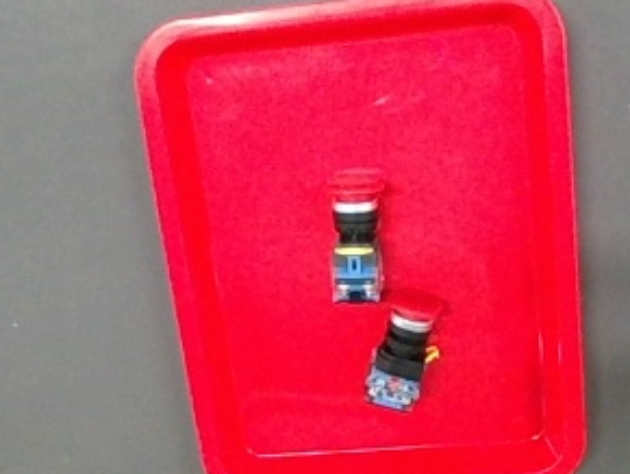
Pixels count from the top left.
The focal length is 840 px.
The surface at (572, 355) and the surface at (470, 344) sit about 6.9 centimetres from each other.
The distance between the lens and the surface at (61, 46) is 57.2 centimetres.
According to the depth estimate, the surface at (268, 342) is 59.4 centimetres from the camera.
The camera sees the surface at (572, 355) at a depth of 54.3 centimetres.
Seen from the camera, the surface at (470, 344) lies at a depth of 57.1 centimetres.
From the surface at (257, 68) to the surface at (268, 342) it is 18.7 centimetres.
